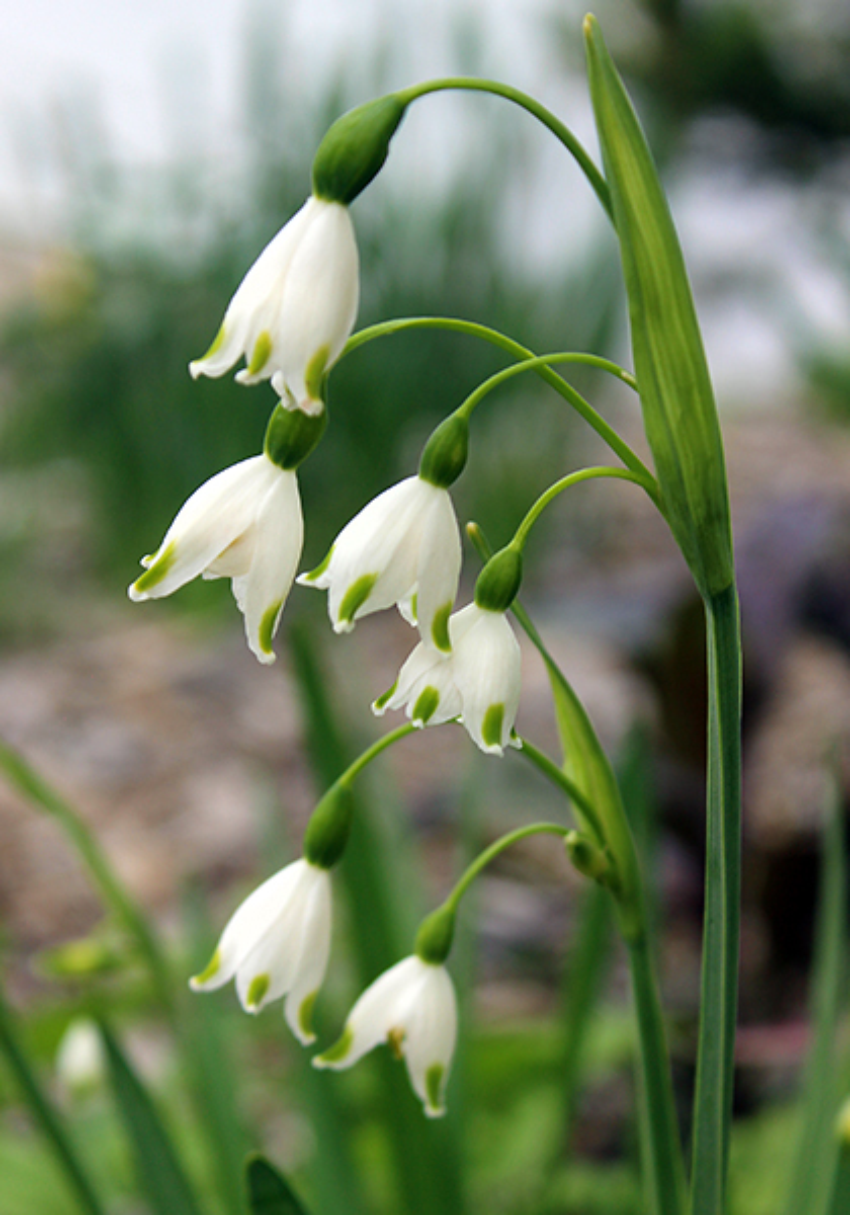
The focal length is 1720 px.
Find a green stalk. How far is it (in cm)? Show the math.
Position in the image: (721, 902)
Endpoints: (709, 1211), (733, 586)
Size in pixels = √((733 − 709)² + (1211 − 586)²) = 625 px
Actual size ≈ 5.8 cm
Distance = focal length × actual size / size in pixels = 1720 × 5.8 / 625 = 16.0 cm
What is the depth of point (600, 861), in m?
0.17
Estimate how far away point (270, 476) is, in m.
0.15
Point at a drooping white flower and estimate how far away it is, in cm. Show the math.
Position in the image: (292, 308)
Endpoints: (253, 383), (338, 203)
Size in pixels = √((338 − 253)² + (383 − 203)²) = 199 px
Actual size ≈ 1.6 cm
Distance = focal length × actual size / size in pixels = 1720 × 1.6 / 199 = 13.8 cm
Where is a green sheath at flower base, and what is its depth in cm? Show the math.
Position in the image: (662, 337)
Endpoints: (589, 17), (719, 592)
Size in pixels = √((719 − 589)² + (592 − 17)²) = 590 px
Actual size ≈ 5.1 cm
Distance = focal length × actual size / size in pixels = 1720 × 5.1 / 590 = 14.9 cm
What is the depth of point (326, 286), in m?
0.14
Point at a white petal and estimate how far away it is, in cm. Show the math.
Position in the image: (316, 296)
Endpoints: (298, 403), (338, 203)
Size in pixels = √((338 − 298)² + (403 − 203)²) = 204 px
Actual size ≈ 1.7 cm
Distance = focal length × actual size / size in pixels = 1720 × 1.7 / 204 = 14.3 cm
